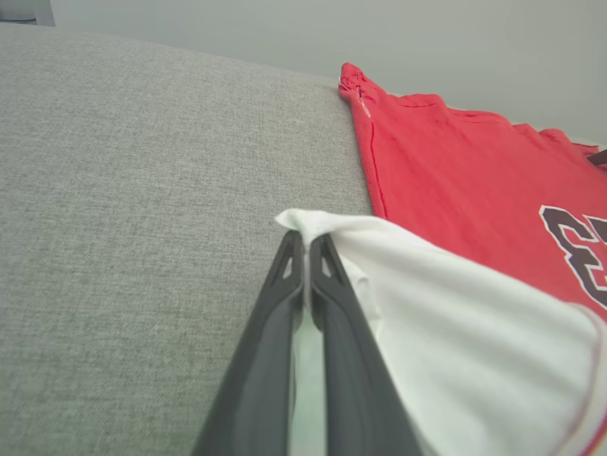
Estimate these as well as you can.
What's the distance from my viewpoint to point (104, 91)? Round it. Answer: 19 cm
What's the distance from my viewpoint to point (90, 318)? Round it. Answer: 11 cm
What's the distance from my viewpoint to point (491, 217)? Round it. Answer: 20 cm
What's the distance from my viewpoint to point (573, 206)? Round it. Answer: 24 cm
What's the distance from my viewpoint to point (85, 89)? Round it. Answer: 19 cm
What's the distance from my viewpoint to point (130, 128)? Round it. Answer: 17 cm
